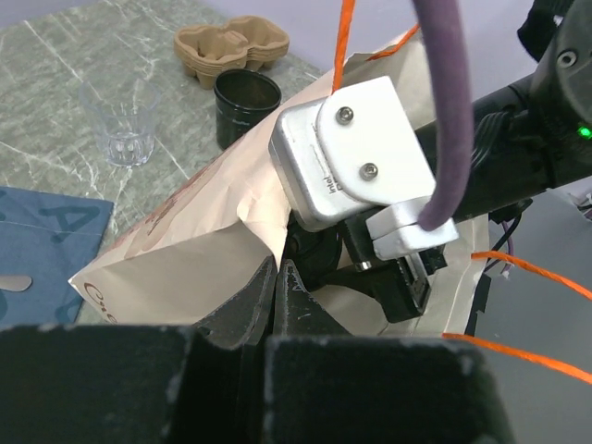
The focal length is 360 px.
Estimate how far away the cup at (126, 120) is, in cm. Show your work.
True size ≈ 9.5 cm
Endpoints: (87, 115), (155, 124)
Apparent size = √((155 - 87)² + (124 - 115)²) = 69 px
Depth = focal length × true size / apparent size = 360 × 9.5 / 69 = 49.6 cm
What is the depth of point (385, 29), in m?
0.683
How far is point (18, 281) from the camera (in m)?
0.346
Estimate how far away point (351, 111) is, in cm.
11.6
